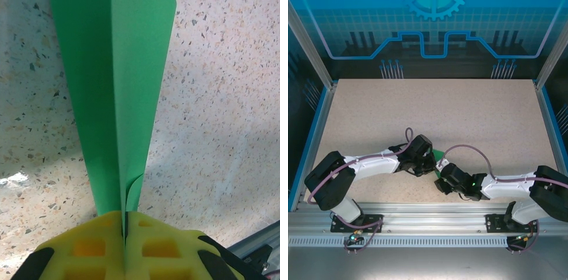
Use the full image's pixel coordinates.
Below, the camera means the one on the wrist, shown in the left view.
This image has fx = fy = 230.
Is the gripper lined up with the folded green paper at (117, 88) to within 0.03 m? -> No
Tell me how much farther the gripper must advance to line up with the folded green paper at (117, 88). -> 42 mm
